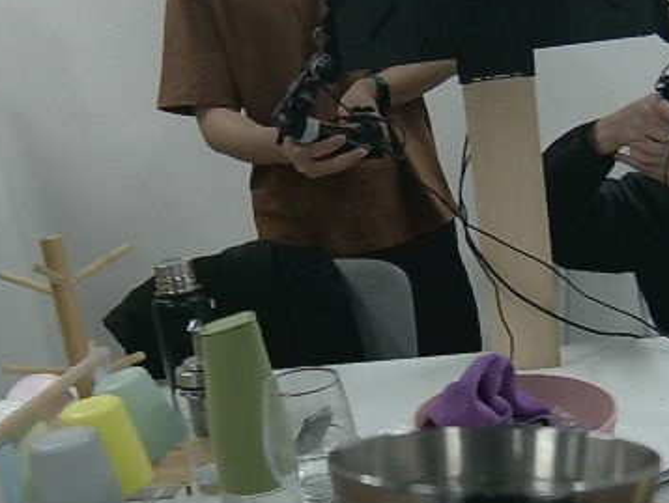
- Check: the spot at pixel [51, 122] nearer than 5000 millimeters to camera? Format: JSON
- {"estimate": true}
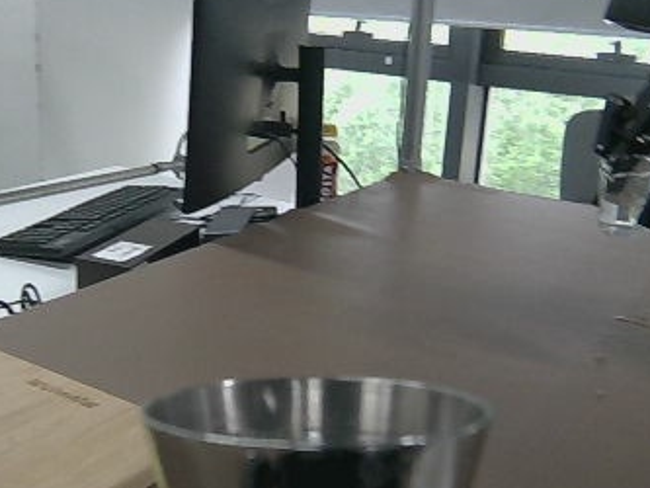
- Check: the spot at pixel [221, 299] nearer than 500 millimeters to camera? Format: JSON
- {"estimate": false}
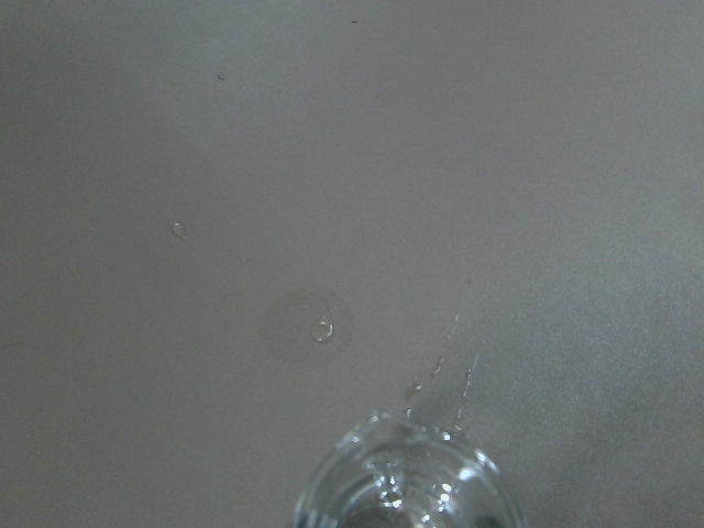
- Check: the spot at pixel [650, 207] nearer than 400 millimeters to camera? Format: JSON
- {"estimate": true}
